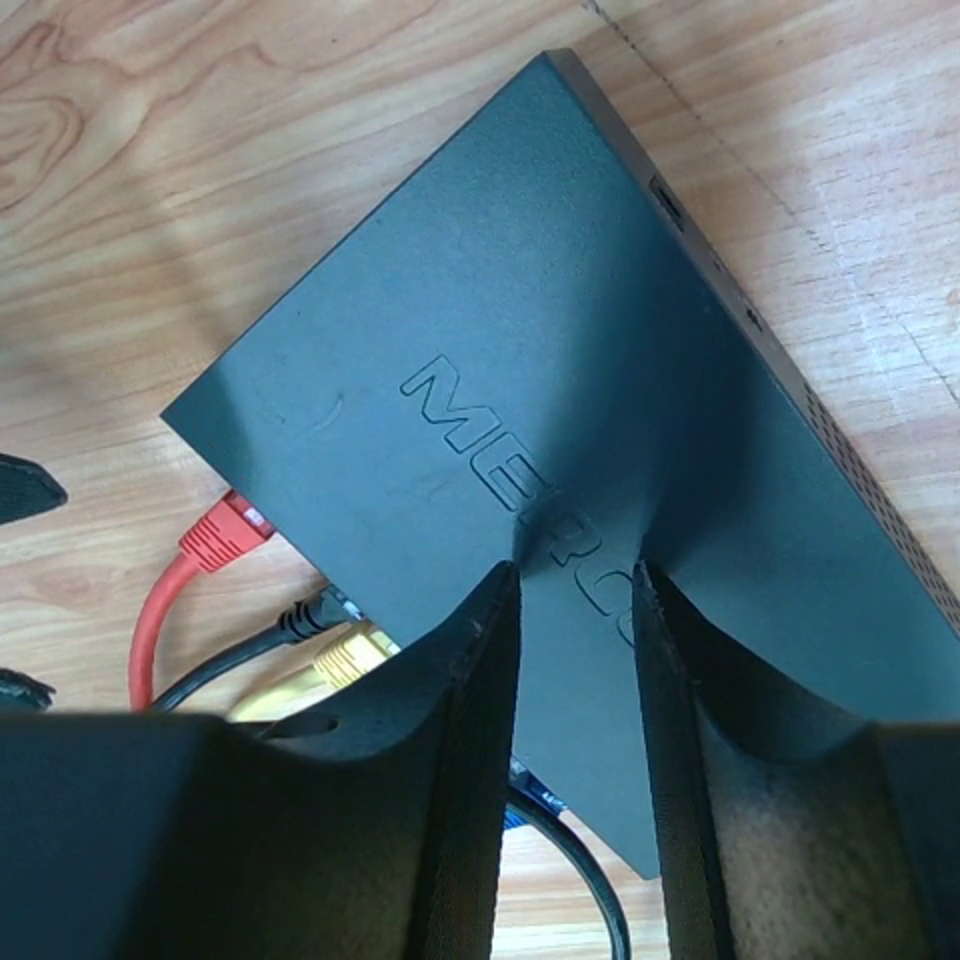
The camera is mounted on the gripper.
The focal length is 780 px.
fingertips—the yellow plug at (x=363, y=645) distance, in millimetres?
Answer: The gap is 62 mm.
